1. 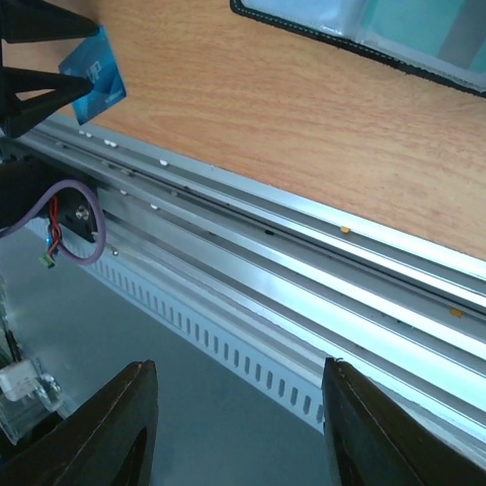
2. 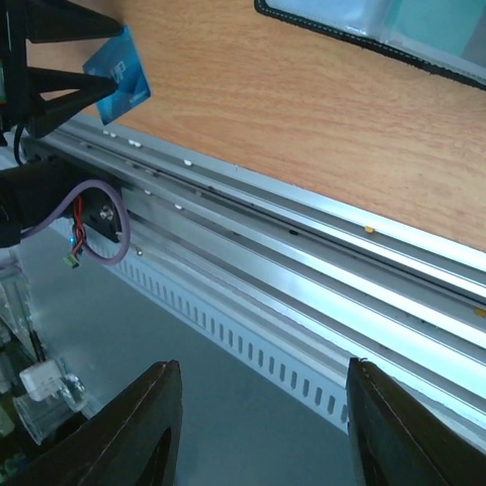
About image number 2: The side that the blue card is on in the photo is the left.
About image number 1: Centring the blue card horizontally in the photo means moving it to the right.
